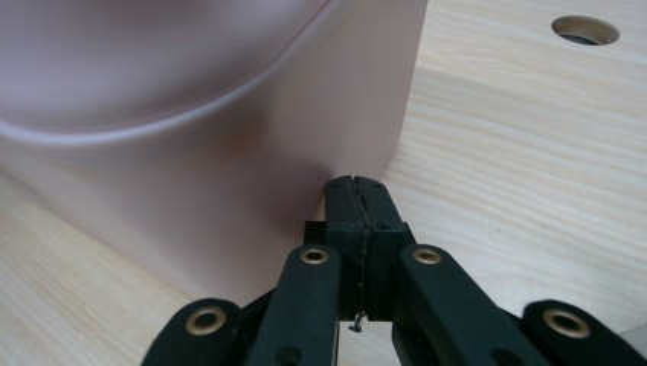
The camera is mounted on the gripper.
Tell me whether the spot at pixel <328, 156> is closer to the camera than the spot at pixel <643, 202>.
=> yes
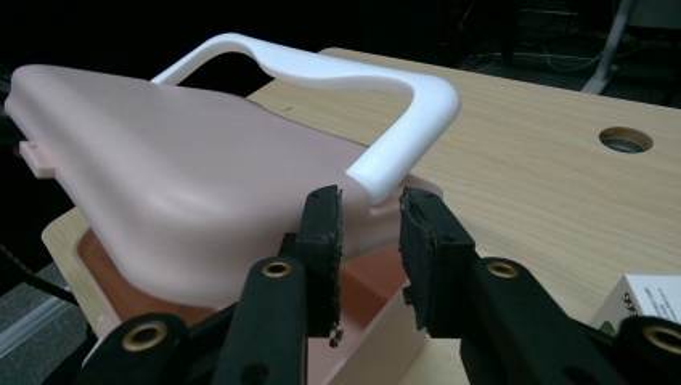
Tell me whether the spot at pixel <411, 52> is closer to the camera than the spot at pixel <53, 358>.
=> no
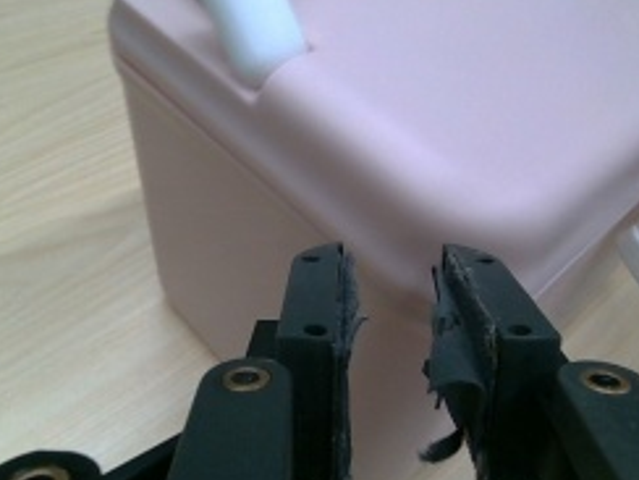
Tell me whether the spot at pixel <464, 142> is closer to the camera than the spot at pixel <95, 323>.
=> yes
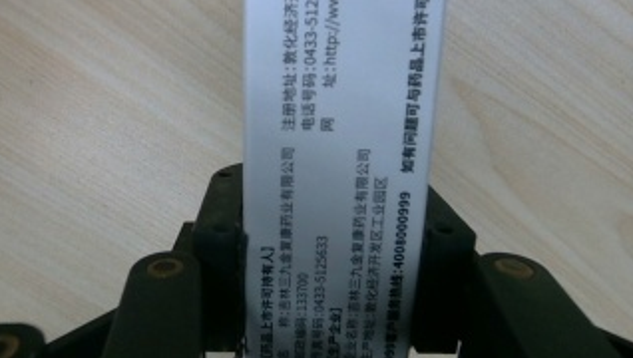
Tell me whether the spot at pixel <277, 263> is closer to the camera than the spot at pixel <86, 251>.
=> yes
